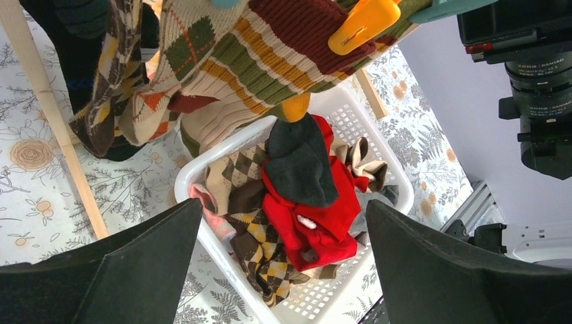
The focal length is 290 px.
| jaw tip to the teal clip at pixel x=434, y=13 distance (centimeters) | 12.9 |
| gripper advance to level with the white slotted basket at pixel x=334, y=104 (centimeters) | 33.7 |
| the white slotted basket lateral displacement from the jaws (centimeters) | right by 8.7 |
